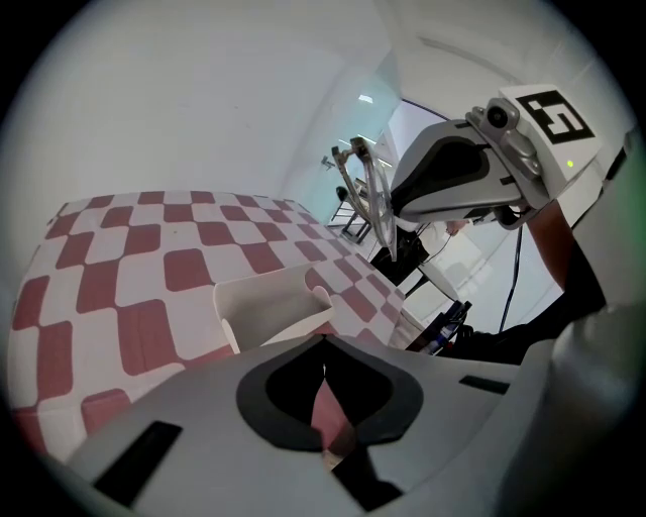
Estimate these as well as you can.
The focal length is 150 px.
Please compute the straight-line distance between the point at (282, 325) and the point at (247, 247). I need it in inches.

They're about 6.8 inches apart.

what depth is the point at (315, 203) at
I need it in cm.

I'd say 174.7 centimeters.

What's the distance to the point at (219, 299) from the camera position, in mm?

Depth: 159 millimeters.

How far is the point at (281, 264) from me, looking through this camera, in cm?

About 30.1 centimeters from the camera.

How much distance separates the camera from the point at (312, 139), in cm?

It's roughly 110.6 centimeters from the lens.

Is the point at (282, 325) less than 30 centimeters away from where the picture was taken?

Yep

